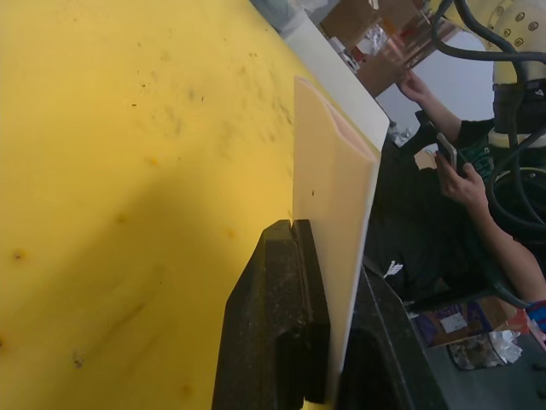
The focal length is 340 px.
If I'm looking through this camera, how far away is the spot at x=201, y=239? 14.6 cm
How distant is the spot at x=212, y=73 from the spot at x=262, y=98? 4.6 cm
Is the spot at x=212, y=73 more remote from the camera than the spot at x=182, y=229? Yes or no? Yes
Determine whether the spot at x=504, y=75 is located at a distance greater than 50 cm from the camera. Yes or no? No
